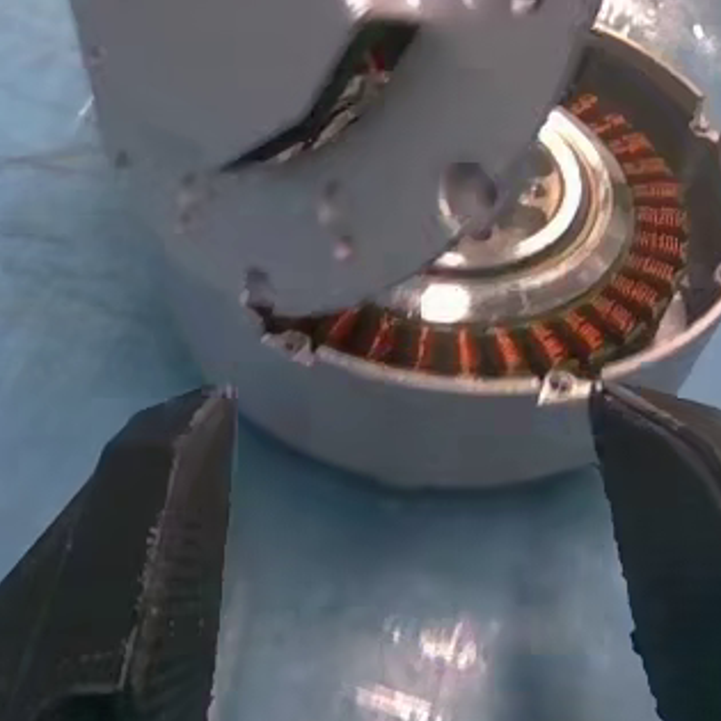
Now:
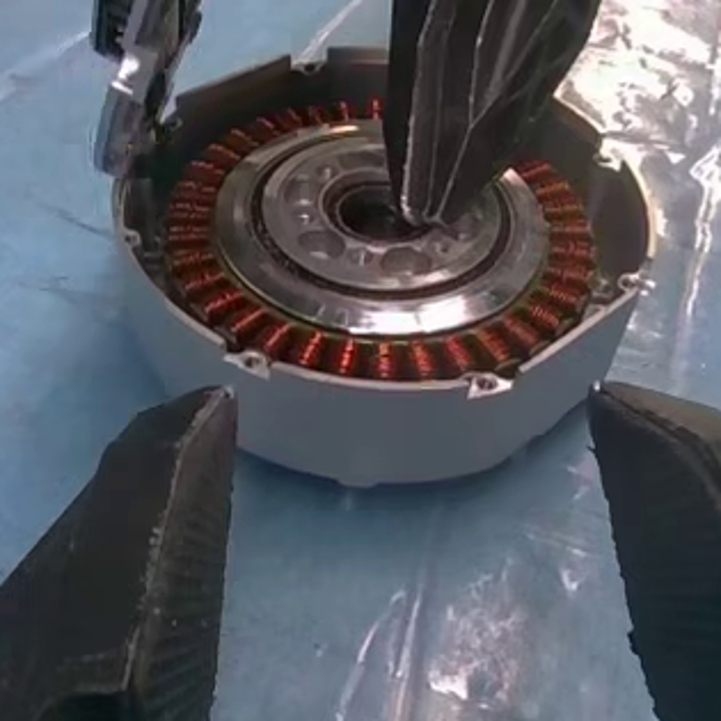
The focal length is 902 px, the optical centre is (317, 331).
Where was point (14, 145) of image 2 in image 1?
out of view
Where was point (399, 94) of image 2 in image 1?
moved
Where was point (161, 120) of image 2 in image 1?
moved
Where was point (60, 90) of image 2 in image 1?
out of view
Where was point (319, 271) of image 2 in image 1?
moved
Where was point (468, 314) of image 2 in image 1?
moved
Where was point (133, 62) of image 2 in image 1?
moved
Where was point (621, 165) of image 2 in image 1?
moved
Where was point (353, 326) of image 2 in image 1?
moved
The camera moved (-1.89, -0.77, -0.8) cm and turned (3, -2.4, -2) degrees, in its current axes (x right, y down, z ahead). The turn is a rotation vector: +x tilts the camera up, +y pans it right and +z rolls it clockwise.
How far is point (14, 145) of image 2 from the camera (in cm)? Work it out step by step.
Same point in image 1: out of view, so can't triangulate
Depth ≈ 21.5 cm
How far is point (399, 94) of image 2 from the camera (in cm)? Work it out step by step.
Same point in image 1: it moved, so can't triangulate
Depth ≈ 14.8 cm
